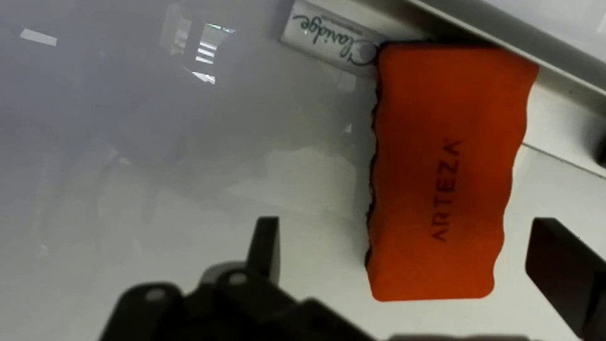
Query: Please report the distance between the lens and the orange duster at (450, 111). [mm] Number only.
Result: 167
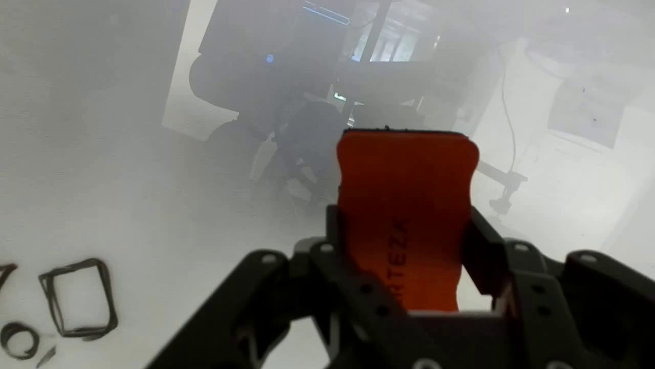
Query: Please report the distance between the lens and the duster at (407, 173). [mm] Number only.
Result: 147
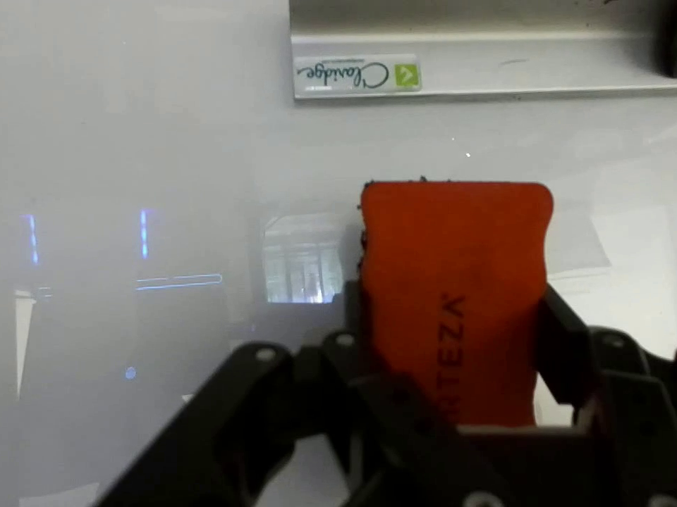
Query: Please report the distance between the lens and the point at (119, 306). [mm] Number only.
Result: 202
